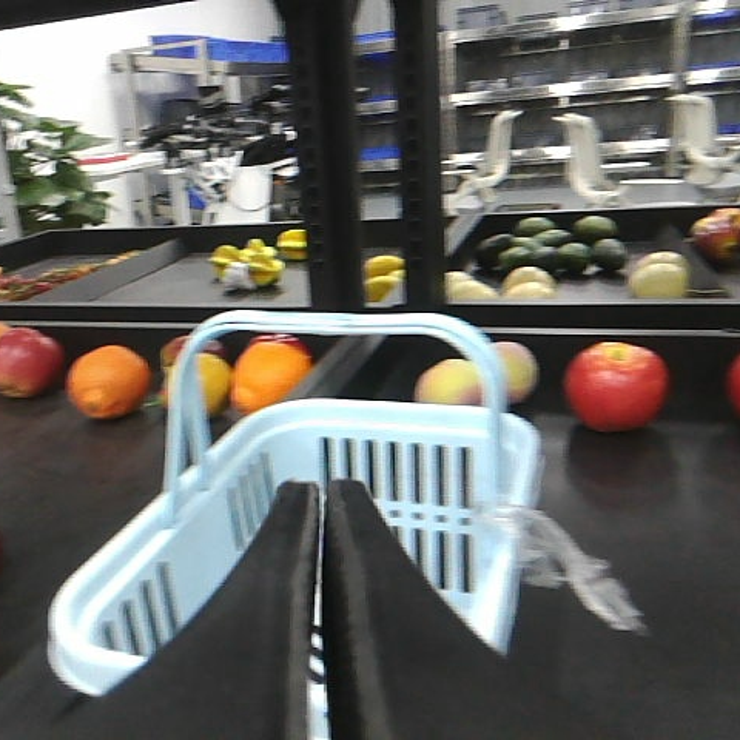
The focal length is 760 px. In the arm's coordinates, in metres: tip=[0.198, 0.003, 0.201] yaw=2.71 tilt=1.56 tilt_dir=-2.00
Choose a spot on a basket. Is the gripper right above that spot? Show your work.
Basket: pixel (424, 469)
Spot straight below the gripper: below the image
Offset right in the image ≈ 0.063 m
Offset up in the image ≈ 0.354 m
Image right, in the arm's axes = (cos(yaw), sin(yaw)) = (cos(2.71), sin(2.71)) = (-0.908, 0.418)
Image up, in the arm's axes = (-sin(yaw), cos(yaw)) = (-0.418, -0.908)
Move = offset right · image right + offset up · image up = 0.063 · (-0.908, 0.418) + 0.354 · (-0.418, -0.908) = (-0.205, -0.295) m
New position = tip + move = (0.198, 0.003) + (-0.205, -0.295) = (-0.007, -0.292) m
Length of the move = √((-0.205)² + (-0.295)²) = 0.359 m
Lined up (within 0.02 m)? 0.359 ≥ 0.02, so no
